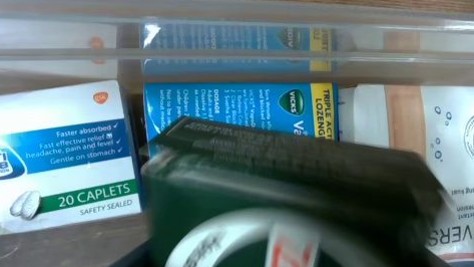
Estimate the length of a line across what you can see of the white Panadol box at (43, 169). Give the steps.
Real size ≈ 4.7 cm
Endpoints: (33, 91), (52, 226)
Size in the image = √((52 - 33)² + (226 - 91)²) = 136 px
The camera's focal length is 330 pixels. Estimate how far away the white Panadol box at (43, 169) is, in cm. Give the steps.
Depth = focal length × real size / size in the image = 330 × 4.7 / 136 = 11.4 cm
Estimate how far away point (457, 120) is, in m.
0.15
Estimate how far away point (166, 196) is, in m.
0.07
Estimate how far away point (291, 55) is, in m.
0.17
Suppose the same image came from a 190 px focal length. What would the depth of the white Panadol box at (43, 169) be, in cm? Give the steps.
Depth = focal length × real size / size in the image = 190 × 4.7 / 136 = 6.6 cm
